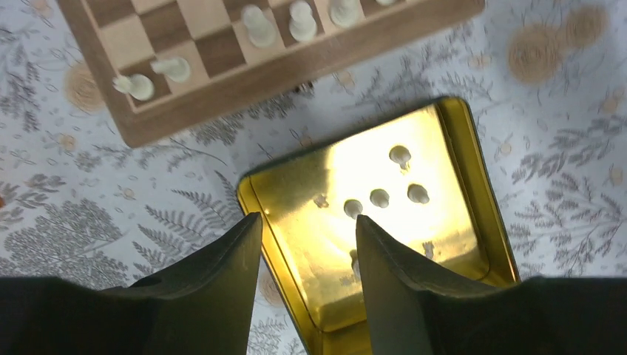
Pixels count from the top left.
Is the square wooden chessboard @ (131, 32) right of the gripper or left of it? Use a full sentence. To line up with the square wooden chessboard, the gripper must shift left.
Estimate how far from the lens the square wooden chessboard is. Use a full sentence. The square wooden chessboard lies at roughly 0.230 m from the camera.
Estimate how far the gold tin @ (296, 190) sits to the left or right of the gripper tips. Use a full sentence. The lateral offset of the gold tin from the gripper fingertips is 0.014 m to the left.
distance from camera to the gold tin? Use a full sentence. The picture puts the gold tin at a depth of 0.273 m.
